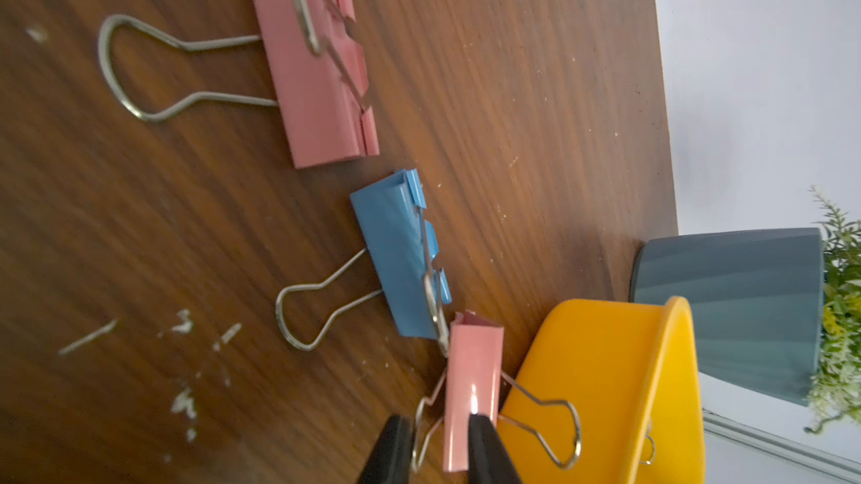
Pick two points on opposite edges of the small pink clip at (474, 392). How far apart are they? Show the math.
Actual span ≈ 2.0 cm
Edge pixels: (445, 390), (499, 395)
Apparent span = √((499 - 445)² + (395 - 390)²) = 54 px
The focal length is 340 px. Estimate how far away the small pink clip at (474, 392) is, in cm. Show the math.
Distance from the camera = focal length × actual span / apparent span = 340 × 2.0 / 54 = 12.6 cm
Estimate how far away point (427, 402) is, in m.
0.140
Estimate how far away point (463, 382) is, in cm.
12.0
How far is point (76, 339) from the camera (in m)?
0.069
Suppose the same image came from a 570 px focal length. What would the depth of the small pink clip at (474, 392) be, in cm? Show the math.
Distance from the camera = focal length × actual span / apparent span = 570 × 2.0 / 54 = 21.1 cm
